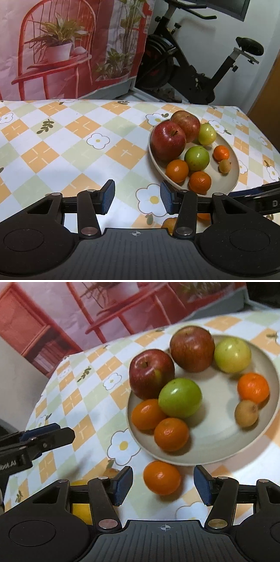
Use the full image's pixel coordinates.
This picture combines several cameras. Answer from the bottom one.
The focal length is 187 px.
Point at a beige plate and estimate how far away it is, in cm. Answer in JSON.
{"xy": [222, 433], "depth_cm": 19.8}
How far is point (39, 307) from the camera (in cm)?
50.5
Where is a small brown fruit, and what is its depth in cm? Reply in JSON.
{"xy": [246, 413], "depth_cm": 17.3}
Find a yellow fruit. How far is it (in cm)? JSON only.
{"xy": [80, 508], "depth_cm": 16.1}
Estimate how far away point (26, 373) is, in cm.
90.3
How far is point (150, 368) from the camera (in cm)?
21.8
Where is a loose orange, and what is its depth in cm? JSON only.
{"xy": [162, 477], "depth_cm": 17.5}
